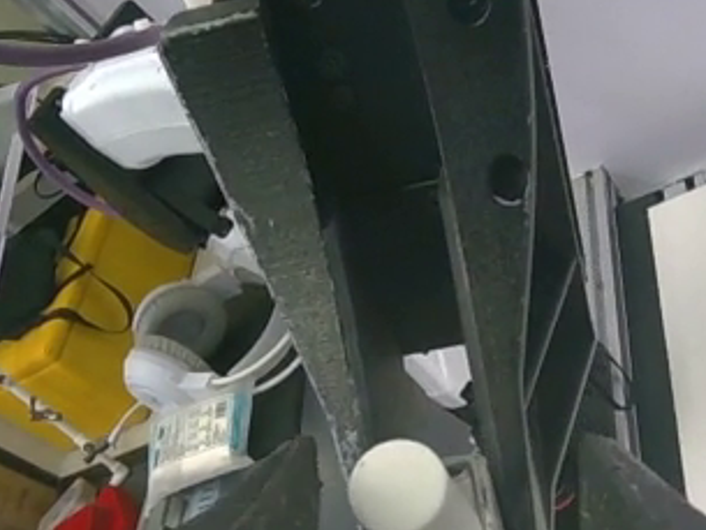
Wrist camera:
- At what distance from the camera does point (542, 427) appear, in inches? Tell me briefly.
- The distance from the camera to point (542, 427) is 7.5 in.
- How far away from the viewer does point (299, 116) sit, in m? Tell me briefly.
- The distance from the camera to point (299, 116) is 0.186 m.
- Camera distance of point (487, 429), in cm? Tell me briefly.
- The range from the camera to point (487, 429) is 16.9 cm.
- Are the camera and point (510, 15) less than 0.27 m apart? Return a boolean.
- True
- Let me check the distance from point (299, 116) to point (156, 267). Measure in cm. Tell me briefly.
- Straight-line distance, point (299, 116) to point (156, 267): 263.0 cm.
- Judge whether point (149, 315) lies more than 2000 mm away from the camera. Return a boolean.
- False
